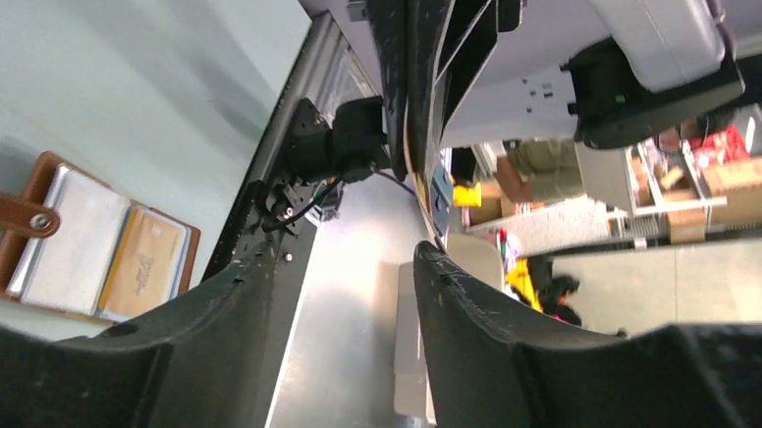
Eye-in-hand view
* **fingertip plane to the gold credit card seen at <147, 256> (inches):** 4
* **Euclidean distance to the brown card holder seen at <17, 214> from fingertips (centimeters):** 23
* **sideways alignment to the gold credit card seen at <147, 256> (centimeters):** left 17
